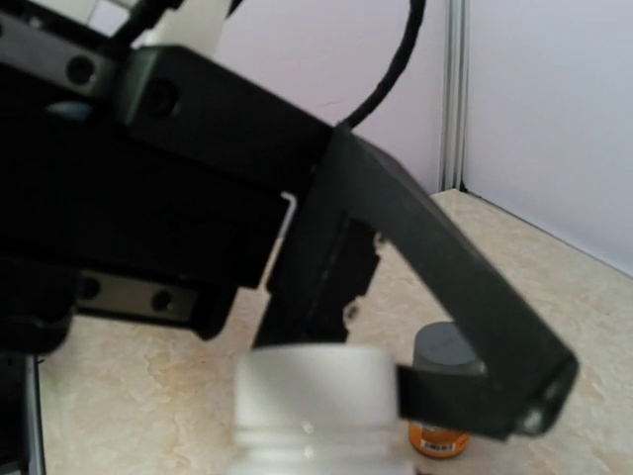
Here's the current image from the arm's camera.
Input: I want to know how far the spot at [334, 265] is from the camera.
Output: about 114 millimetres
Input: I want to know how far the spot at [120, 377] is from the camera.
Output: about 500 millimetres
Input: I want to know how far the spot at [167, 133] is from the camera.
Output: about 94 millimetres
Input: I want to know how far the spot at [277, 446] is from the camera.
Output: about 72 millimetres
Input: I want to know how far the spot at [580, 399] is from the camera.
Output: about 433 millimetres
Input: I want to know how far the spot at [370, 418] is from the camera.
Output: about 74 millimetres
